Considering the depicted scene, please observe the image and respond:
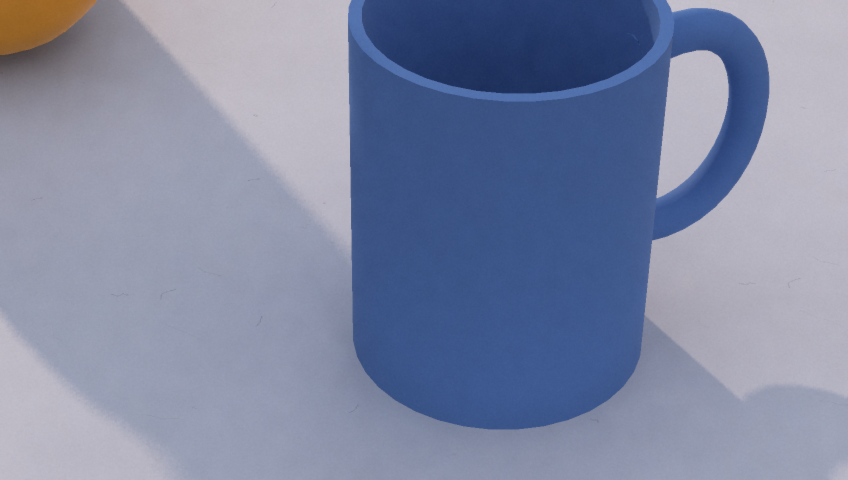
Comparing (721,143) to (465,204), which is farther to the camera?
(721,143)

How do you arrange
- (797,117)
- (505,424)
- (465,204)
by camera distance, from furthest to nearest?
(797,117) → (505,424) → (465,204)

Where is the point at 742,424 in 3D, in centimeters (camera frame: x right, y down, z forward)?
(7.4, 4.3, 43.8)

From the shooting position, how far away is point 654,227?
462mm

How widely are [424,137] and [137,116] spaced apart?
171mm

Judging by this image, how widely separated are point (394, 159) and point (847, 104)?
0.199 meters

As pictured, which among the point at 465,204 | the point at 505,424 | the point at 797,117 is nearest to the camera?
the point at 465,204

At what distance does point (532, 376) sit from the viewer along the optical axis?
427mm

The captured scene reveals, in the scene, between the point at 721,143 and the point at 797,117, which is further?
the point at 797,117

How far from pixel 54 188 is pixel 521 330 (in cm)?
15.9

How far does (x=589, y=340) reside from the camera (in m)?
0.427

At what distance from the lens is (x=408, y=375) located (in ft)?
1.430

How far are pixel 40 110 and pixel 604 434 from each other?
20.6cm

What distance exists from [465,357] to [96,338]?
9.7cm

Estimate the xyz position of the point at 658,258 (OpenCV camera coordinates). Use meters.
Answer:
(0.061, 0.005, 0.490)

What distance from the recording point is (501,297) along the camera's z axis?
413mm

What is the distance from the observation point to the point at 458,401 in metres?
0.433

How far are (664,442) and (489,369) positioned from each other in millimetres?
45

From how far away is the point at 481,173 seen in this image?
394mm

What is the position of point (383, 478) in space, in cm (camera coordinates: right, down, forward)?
(-0.9, 5.4, 42.2)

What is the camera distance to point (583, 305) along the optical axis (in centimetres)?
42.0

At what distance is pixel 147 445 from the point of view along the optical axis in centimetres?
43.0
